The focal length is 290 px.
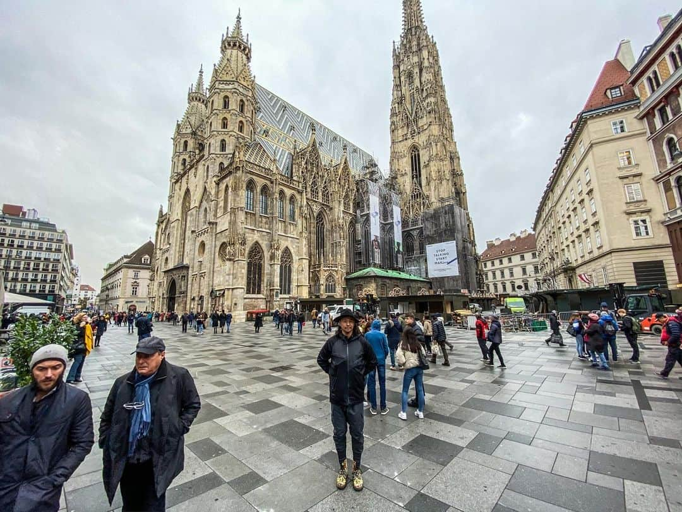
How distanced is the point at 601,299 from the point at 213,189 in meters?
35.7

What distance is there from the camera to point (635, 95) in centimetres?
2131

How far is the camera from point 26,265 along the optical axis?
55.3 metres

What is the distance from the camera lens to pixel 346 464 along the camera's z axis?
3084 millimetres

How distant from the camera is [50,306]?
30734 millimetres

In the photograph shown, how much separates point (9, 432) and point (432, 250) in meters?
41.4

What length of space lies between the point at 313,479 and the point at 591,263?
29.8 m

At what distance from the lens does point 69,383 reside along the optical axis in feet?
22.4

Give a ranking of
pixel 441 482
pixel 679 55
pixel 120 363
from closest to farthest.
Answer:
pixel 441 482 → pixel 120 363 → pixel 679 55

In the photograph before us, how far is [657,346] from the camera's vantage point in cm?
1093

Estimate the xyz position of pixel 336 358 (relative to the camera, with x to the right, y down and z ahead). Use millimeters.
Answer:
(-47, 1158, 3240)

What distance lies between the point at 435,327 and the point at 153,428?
810cm

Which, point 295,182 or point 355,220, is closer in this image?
point 295,182

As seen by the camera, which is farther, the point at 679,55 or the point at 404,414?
the point at 679,55

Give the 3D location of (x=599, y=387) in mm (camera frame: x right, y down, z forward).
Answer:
(5407, 2753, 5965)

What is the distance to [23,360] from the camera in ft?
12.2

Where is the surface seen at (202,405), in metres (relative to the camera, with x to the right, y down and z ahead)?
(-2.61, 2.81, 5.36)

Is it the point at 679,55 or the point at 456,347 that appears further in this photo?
the point at 679,55

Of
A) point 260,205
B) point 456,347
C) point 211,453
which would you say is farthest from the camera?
point 260,205

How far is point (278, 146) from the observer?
125 feet

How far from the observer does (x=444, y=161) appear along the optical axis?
44.5m

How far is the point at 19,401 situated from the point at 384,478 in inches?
125

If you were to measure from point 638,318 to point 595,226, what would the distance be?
395 inches
